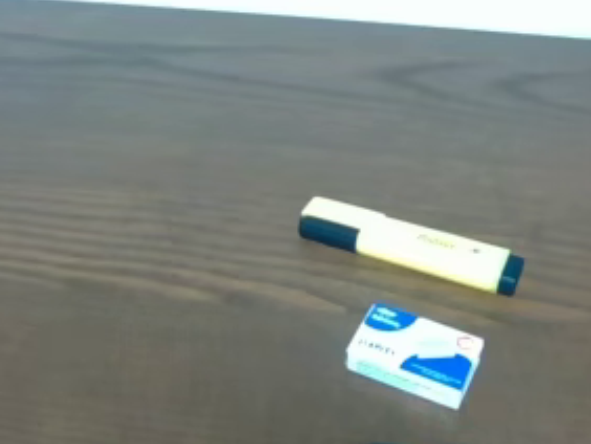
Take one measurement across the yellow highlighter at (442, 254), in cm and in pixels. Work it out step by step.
Actual size ≈ 11.4 cm
Edges: (303, 214), (519, 276)
Apparent size = √((519 - 303)² + (276 - 214)²) = 225 px
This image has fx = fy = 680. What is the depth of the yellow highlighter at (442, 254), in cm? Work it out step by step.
Distance from the camera = focal length × actual size / apparent size = 680 × 11.4 / 225 = 34.5 cm
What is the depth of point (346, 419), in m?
0.280
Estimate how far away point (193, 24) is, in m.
0.563
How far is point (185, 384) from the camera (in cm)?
28.9
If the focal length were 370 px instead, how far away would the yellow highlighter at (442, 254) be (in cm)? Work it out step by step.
Distance from the camera = focal length × actual size / apparent size = 370 × 11.4 / 225 = 18.7 cm
